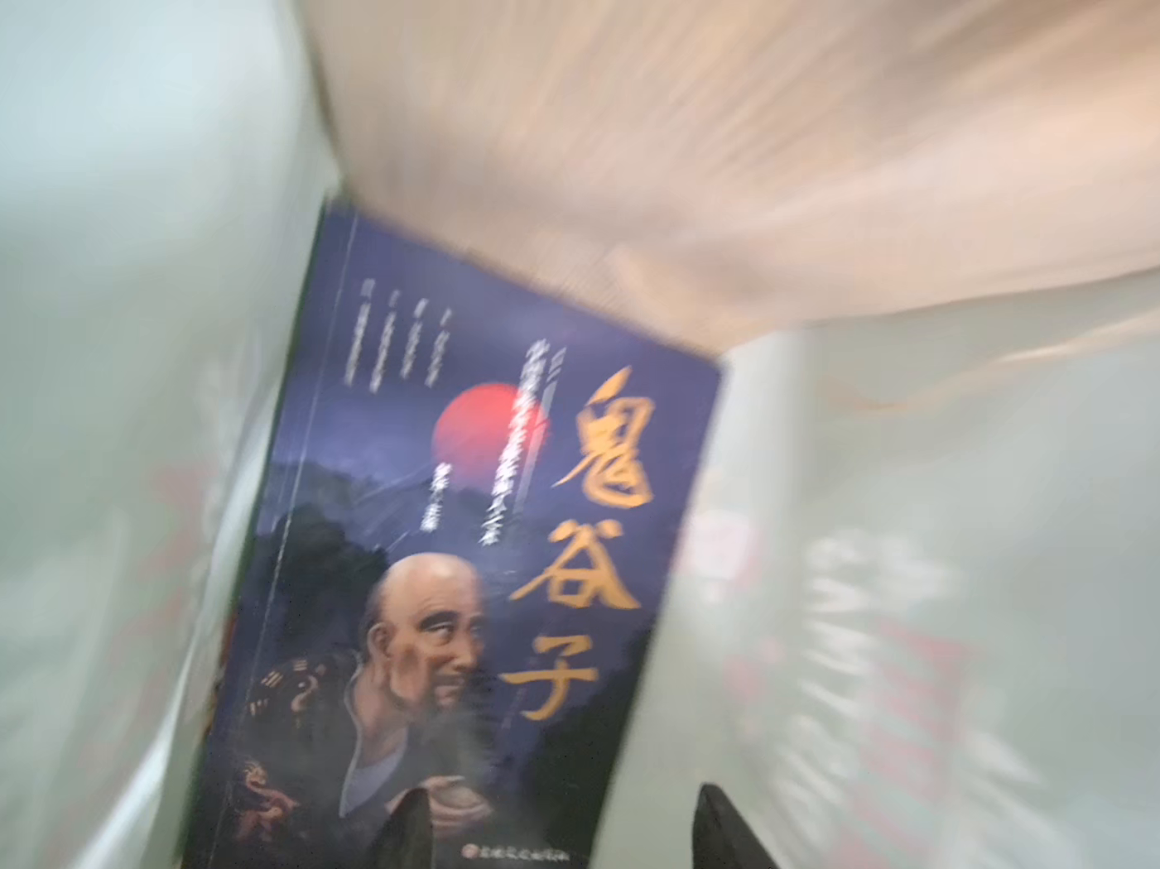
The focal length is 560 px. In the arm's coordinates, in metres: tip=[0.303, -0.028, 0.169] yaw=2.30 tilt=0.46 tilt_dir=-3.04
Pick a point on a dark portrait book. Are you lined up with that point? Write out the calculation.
Dark portrait book: pixel (455, 559)
Where the gripper would land: (475, 611)
Error right in the image ≈ -0.007 m
Error up in the image ≈ 0.019 m
Image right, in the arm's axes = (cos(yaw), sin(yaw)) = (cos(2.30), sin(2.30)) = (-0.666, 0.746)
Image up, in the arm's axes = (-sin(yaw), cos(yaw)) = (-0.746, -0.666)
Move = error right × image right + error up × image up = -0.007 × (-0.666, 0.746) + 0.019 × (-0.746, -0.666) = (-0.010, -0.018) m
New position = tip + move = (0.303, -0.028) + (-0.010, -0.018) = (0.293, -0.046) m
Distance to move = √((-0.010)² + (-0.018)²) = 0.021 m
Lined up (within 0.02 m)? 0.021 ≥ 0.02, so no
